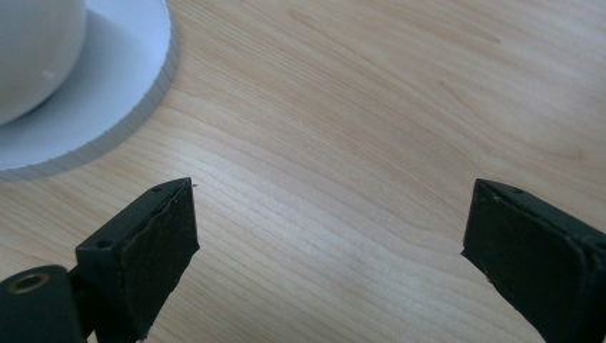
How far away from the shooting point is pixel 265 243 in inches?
6.50

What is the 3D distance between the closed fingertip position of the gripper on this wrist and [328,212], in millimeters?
62

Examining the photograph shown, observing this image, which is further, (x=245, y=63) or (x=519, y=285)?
(x=245, y=63)

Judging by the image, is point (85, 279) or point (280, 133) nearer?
point (85, 279)

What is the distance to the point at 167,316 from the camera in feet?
0.49

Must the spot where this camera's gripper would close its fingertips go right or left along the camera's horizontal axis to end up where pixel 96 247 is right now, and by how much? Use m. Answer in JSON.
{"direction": "left", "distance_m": 0.048}

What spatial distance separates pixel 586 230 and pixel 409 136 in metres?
0.13

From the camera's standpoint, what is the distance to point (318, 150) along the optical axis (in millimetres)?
185

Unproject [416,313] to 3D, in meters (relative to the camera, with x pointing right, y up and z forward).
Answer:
(0.058, -0.072, 0.157)

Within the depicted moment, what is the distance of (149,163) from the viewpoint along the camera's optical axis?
0.18 m

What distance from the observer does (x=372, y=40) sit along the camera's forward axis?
0.706ft

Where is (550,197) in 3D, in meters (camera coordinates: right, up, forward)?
(0.147, -0.015, 0.182)

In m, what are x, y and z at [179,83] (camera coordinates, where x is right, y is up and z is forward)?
(-0.078, 0.056, 0.196)

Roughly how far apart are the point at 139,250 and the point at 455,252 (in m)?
0.16

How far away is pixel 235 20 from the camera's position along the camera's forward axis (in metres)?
0.21

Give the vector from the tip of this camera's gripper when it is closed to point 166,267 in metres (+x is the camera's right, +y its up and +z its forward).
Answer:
(-0.042, -0.015, -0.037)

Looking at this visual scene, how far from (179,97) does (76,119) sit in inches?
2.20

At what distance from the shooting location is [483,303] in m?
0.16

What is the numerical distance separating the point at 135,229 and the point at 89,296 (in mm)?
15

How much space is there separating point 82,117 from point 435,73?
0.22 m

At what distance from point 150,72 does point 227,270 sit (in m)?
0.12

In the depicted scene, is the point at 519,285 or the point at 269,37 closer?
the point at 519,285

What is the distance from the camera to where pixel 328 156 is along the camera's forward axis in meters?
0.18

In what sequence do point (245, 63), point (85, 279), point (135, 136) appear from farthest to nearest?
1. point (245, 63)
2. point (135, 136)
3. point (85, 279)

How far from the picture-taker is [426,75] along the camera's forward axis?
207 mm

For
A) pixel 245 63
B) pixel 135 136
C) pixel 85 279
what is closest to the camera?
pixel 85 279

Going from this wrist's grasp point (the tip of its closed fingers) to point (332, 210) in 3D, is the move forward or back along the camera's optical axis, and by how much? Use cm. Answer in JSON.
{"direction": "forward", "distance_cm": 6.0}
